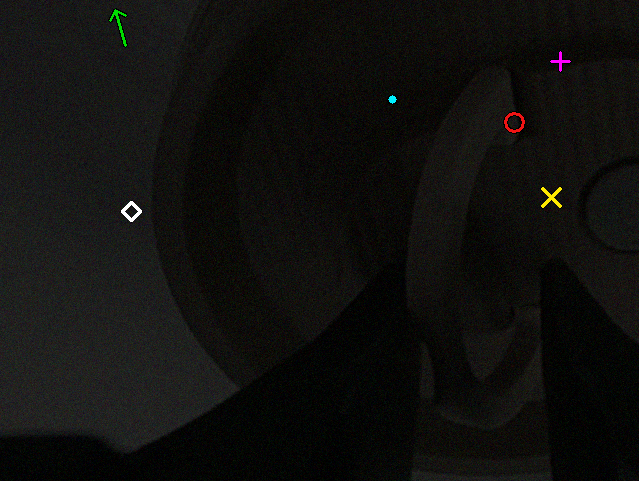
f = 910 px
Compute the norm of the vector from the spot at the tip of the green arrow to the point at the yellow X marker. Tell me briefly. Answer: I'd say 10.0 cm.
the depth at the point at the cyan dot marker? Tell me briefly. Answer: The depth is 13.2 cm.
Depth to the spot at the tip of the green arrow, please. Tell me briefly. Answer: Somewhere near 19.0 cm.
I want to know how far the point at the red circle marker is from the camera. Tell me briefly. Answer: 13.1 cm or so.
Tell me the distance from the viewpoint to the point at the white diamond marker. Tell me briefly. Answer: Roughly 22.1 cm.
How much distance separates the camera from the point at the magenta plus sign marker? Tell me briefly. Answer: Close to 12.7 cm.
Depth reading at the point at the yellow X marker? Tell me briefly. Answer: It's about 14.0 cm away.
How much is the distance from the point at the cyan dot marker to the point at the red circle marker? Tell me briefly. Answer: 1.8 cm or so.
